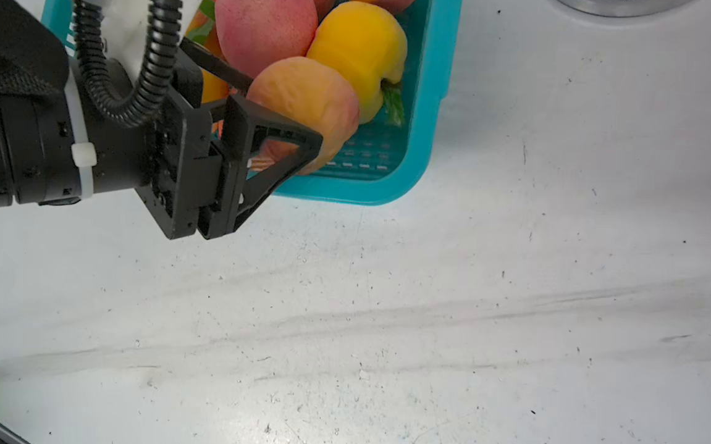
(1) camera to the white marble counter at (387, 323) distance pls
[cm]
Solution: Measured from the camera, the white marble counter at (387, 323) is 32.9 centimeters away.
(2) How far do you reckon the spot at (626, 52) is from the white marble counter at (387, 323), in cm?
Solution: The real-world distance between the spot at (626, 52) and the white marble counter at (387, 323) is approximately 25.4 centimeters.
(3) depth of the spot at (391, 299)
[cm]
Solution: The depth of the spot at (391, 299) is 33.2 centimeters.
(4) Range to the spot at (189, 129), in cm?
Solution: The spot at (189, 129) lies at roughly 17.7 centimeters from the camera.
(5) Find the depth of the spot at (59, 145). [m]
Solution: In this image, the depth of the spot at (59, 145) is roughly 0.165 meters.
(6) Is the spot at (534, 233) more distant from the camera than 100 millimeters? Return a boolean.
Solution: true
